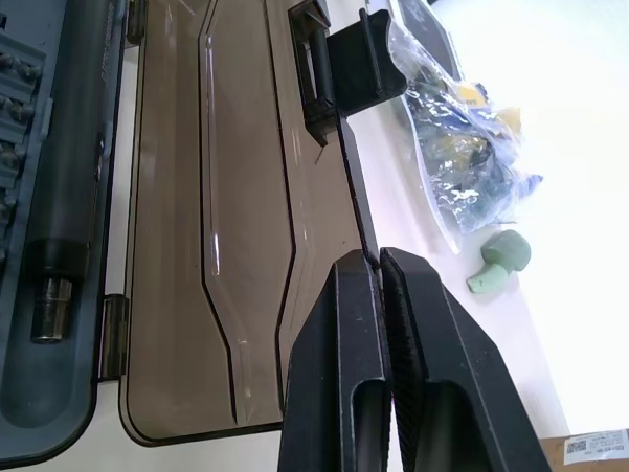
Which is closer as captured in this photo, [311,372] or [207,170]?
[311,372]

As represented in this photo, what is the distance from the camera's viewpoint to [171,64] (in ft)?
0.597

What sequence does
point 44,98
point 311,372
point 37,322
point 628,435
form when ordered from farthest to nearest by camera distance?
point 628,435 > point 44,98 > point 37,322 > point 311,372

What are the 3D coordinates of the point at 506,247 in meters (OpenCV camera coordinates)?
(0.232, 0.014, 0.497)

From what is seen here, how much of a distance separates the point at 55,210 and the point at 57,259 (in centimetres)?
1.7

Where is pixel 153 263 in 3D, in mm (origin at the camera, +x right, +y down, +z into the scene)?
(-61, 10, 156)

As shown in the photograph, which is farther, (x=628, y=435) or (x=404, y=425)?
(x=628, y=435)

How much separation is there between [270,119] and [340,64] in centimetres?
2.8

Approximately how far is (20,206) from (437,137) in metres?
0.384

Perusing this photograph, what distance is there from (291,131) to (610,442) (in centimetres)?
35.1

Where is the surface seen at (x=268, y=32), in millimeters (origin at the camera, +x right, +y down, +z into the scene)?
(-16, -70, 143)

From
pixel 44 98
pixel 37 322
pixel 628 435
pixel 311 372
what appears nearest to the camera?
pixel 311 372

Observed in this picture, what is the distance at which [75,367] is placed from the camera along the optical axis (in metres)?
0.130

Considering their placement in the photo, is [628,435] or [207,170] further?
[628,435]

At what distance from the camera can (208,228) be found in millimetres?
148

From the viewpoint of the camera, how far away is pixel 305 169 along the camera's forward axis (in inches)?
4.89

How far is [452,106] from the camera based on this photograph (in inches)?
17.13

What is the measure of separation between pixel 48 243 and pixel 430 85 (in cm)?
39.6

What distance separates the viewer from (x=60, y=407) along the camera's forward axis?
0.404ft

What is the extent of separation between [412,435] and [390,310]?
21 millimetres

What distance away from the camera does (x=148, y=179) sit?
17.0 centimetres

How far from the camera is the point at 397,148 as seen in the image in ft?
1.375

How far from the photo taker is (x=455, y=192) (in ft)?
1.413
